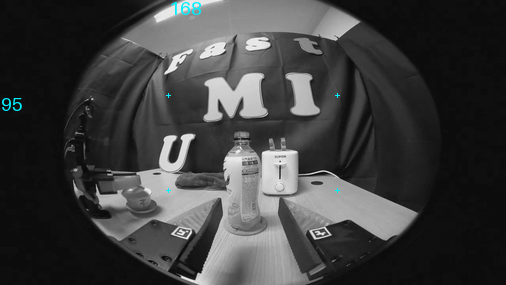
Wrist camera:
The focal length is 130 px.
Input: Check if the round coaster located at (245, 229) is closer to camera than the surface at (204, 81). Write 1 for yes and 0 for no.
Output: 1
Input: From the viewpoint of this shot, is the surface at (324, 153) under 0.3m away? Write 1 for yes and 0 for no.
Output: 0
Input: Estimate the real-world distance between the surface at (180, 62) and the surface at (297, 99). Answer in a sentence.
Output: The 3D distance between the surface at (180, 62) and the surface at (297, 99) comes to 1.196m.
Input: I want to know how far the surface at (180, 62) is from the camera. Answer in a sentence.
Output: The camera is separated from the surface at (180, 62) by 0.833m.
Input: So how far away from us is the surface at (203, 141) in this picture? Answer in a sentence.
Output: The estimated depth of the surface at (203, 141) from the camera is 0.807m.
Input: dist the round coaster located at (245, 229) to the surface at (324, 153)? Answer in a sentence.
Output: A string stretched from the round coaster located at (245, 229) to the surface at (324, 153) would measure 0.683m.
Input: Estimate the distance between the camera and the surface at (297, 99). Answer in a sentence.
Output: In camera coordinates, the surface at (297, 99) has a depth of 0.704m.
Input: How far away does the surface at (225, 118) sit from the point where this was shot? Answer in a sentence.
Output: The z-distance from the camera to the surface at (225, 118) is 0.764m.
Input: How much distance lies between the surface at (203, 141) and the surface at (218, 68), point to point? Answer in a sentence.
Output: As the crow flies, the surface at (203, 141) to the surface at (218, 68) is 0.619m.
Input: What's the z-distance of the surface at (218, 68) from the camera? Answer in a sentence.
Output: The surface at (218, 68) is at a depth of 0.751m.
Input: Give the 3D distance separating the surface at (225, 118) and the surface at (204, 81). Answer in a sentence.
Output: A string stretched from the surface at (225, 118) to the surface at (204, 81) would measure 0.386m.
